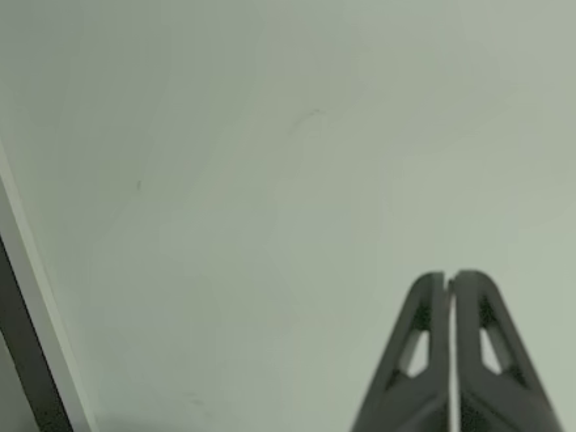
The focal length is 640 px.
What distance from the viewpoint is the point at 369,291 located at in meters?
0.683

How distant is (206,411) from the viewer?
0.812 metres

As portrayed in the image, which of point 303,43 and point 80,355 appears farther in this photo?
point 80,355

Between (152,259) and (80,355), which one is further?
(80,355)

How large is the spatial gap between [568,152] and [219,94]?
33.1cm

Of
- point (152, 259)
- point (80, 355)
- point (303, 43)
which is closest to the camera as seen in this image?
point (303, 43)

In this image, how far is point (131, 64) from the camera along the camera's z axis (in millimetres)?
628

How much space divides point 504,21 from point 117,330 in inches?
21.25

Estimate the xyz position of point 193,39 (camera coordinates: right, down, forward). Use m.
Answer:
(-0.080, -0.156, 0.604)

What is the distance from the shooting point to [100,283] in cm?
75.3

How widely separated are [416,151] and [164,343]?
37.4 centimetres

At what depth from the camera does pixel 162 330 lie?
76.7 cm

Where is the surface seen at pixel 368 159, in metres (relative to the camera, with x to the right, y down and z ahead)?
(0.078, -0.055, 0.616)

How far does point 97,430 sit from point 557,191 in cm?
63.8

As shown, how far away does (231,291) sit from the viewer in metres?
0.721

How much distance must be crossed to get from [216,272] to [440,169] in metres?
0.266

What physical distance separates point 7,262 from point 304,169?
0.345m

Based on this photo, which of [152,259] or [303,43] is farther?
[152,259]

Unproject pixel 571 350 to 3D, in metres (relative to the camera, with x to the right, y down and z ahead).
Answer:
(0.313, 0.150, 0.663)

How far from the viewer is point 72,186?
0.703m

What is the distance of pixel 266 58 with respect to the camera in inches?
23.44

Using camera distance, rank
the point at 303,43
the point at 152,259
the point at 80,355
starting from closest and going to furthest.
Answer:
the point at 303,43 → the point at 152,259 → the point at 80,355

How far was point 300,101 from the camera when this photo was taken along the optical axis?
0.606 meters
